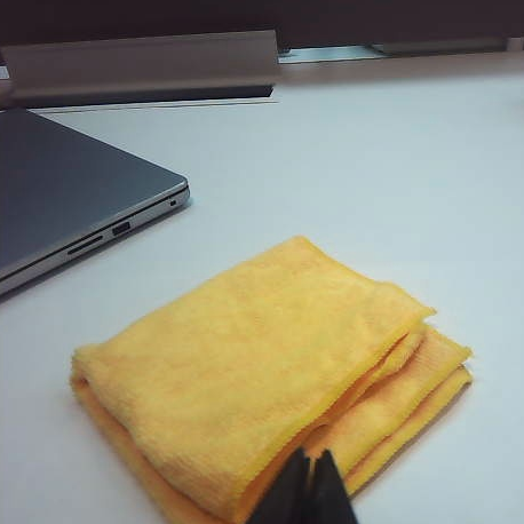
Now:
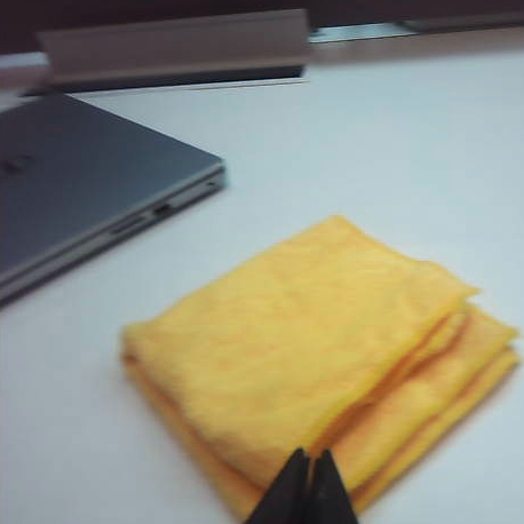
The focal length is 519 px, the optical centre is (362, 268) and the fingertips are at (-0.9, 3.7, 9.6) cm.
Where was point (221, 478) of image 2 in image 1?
[170, 505]
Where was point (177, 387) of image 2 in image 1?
[129, 411]
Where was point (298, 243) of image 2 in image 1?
[259, 263]
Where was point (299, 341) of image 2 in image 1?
[255, 363]
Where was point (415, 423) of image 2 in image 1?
[369, 444]
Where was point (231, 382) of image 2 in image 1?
[184, 406]
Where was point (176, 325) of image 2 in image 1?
[130, 348]
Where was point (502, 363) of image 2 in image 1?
[455, 382]
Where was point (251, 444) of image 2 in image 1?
[202, 469]
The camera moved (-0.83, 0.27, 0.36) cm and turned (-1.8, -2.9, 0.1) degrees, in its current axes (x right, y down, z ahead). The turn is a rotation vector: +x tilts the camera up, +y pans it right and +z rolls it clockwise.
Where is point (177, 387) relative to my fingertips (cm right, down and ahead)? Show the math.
In image 1: (129, 411)
Lens distortion: small
Corrected for the turn = (129, 411) rotated by (1.8, 2.9, -0.1) degrees = (162, 391)
Shift in x = 162 - 177 = -15 px
Pixels from centre = 162 - 362 = -200 px
Depth = (focal length × move right - pixels from centre × move ahead) / shift = (519 × (-0.83) - (-200) × 0.36) / (-15) = (-430.77 - (-72)) / (-15) = -358.77 / (-15) = 23.9 cm
Right of the camera = (x - centre x) × depth / focal length = (177 - 362) × 23.9 / 519 = -8.5 cm
Down from the camera = (y - centre y) × depth / focal length = (387 - 268) × 23.9 / 519 = 5.5 cm
From the fingertips = (right, down, depth) - fingertips = (-8.5, 5.5, 23.9) - (-0.9, 3.7, 9.6) = (-7.6, 1.8, 14.3) cm
Between the fingers? no
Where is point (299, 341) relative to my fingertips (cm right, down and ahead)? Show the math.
In image 1: (255, 363)
Lens distortion: small
Corrected for the turn = (255, 363) rotated by (1.8, 2.9, -0.1) degrees = (283, 346)
Shift in x = 283 - 299 = -16 px
Pixels from centre = 283 - 362 = -79 px
Depth = (focal length × move right - pixels from centre × move ahead) / shift = (519 × (-0.83) - (-79) × 0.36) / (-16) = (-430.77 - (-28.44)) / (-16) = -402.33 / (-16) = 25.1 cm
Right of the camera = (x - centre x) × depth / focal length = (299 - 362) × 25.1 / 519 = -3.0 cm
Down from the camera = (y - centre y) × depth / focal length = (341 - 268) × 25.1 / 519 = 3.5 cm
From the fingertips = (right, down, depth) - fingertips = (-3.0, 3.5, 25.1) - (-0.9, 3.7, 9.6) = (-2.1, -0.2, 15.5) cm
Between the fingers? no
